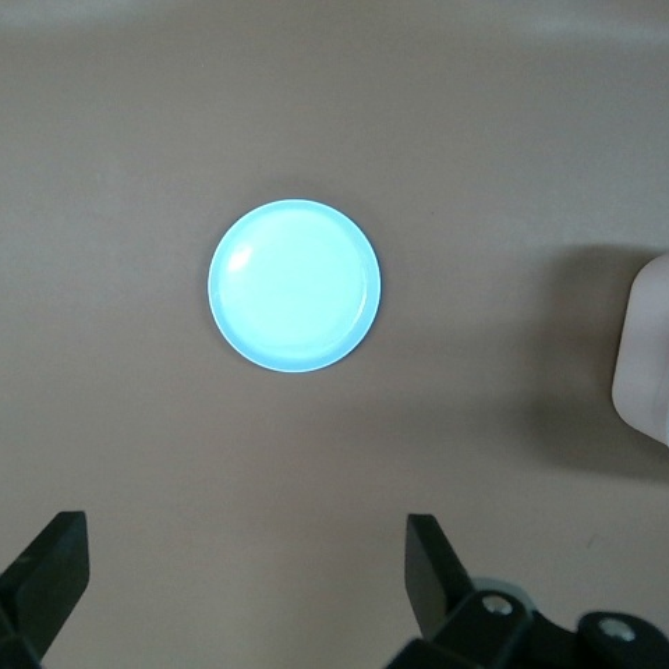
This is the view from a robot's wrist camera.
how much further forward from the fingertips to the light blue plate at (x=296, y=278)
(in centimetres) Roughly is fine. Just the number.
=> 44
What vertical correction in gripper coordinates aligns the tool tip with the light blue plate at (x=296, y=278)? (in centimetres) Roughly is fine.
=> up by 9
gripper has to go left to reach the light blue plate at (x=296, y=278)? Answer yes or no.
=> no
